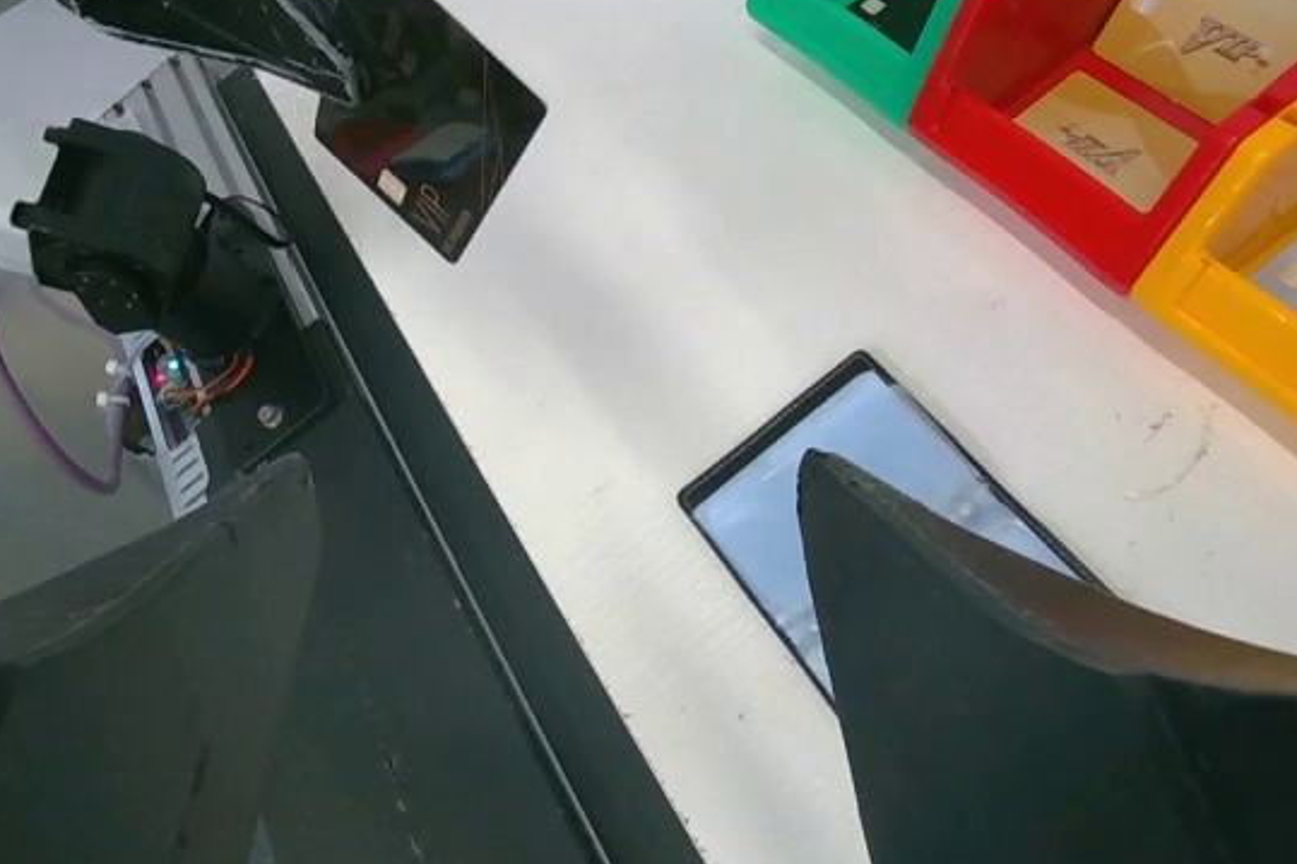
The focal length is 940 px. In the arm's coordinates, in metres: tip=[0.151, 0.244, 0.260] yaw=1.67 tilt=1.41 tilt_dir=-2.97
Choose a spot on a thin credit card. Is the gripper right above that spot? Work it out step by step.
Thin credit card: at (434, 138)
Spot straight below the gripper: (835, 708)
Offset right in the picture ≈ -0.040 m
Offset up in the picture ≈ 0.098 m
Picture right, in the arm's axes = (cos(yaw), sin(yaw)) = (cos(1.67), sin(1.67)) = (-0.099, 0.995)
Picture up, in the arm's axes = (-sin(yaw), cos(yaw)) = (-0.995, -0.099)
Move = offset right × picture right + offset up × picture up = -0.040 × (-0.099, 0.995) + 0.098 × (-0.995, -0.099) = (-0.094, -0.050) m
Target = tip + move = (0.151, 0.244) + (-0.094, -0.050) = (0.057, 0.194) m
Length of the move = √((-0.094)² + (-0.050)²) = 0.106 m
Lined up (within 0.02 m)? 0.106 ≥ 0.02, so no
